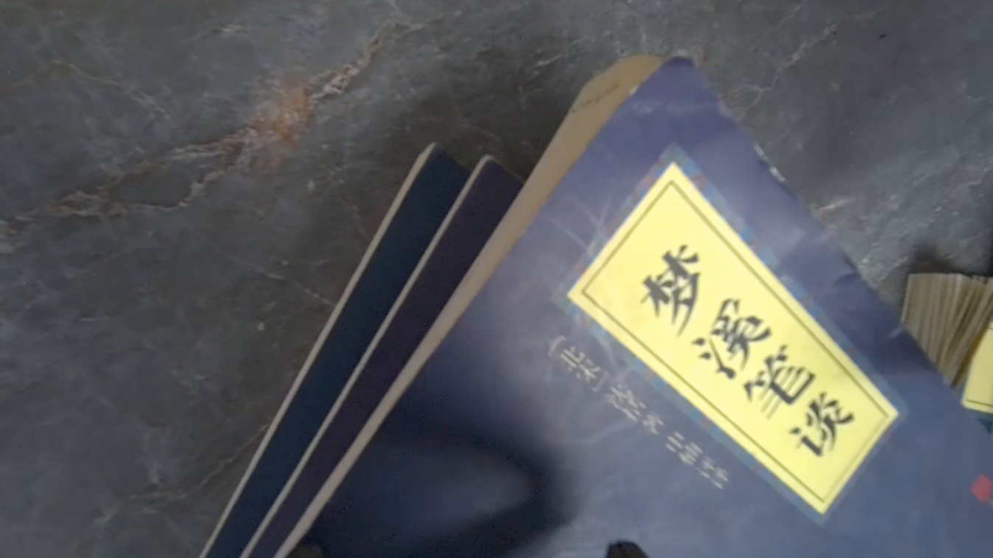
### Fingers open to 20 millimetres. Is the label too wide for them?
Yes.

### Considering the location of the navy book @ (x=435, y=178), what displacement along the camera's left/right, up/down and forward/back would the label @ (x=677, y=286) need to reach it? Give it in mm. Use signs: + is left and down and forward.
[+50, -23, +13]

